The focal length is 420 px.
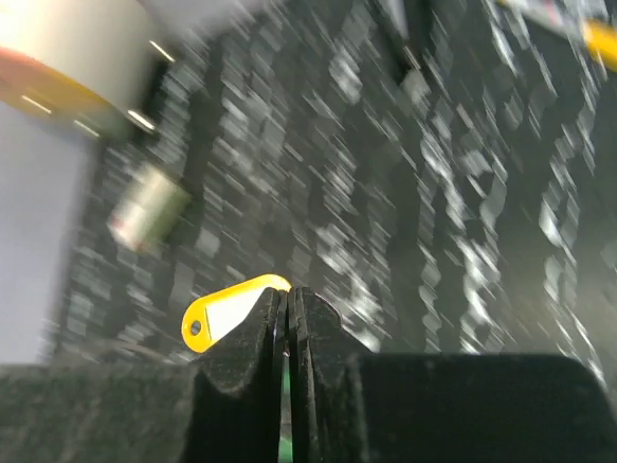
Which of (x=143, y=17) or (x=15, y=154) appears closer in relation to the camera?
(x=143, y=17)

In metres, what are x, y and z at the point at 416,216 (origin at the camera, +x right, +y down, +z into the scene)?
(0.096, -0.013, 0.374)

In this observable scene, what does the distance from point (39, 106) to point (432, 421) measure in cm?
74.9

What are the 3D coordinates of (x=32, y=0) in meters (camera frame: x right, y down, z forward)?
(-0.353, -0.295, 0.524)

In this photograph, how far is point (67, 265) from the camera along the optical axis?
0.737 m

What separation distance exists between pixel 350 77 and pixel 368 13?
0.269 feet

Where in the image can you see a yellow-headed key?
(223,309)

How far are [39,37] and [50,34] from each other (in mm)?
14

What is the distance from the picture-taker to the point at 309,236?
437 millimetres

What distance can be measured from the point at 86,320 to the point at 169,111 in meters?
0.362

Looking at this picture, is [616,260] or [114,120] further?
[114,120]

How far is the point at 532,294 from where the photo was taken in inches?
11.96

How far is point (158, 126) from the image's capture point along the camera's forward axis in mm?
681

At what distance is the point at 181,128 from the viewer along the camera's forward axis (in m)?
0.640

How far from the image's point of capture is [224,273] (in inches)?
19.45

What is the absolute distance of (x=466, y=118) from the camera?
37.4 cm

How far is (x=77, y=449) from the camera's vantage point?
29 mm
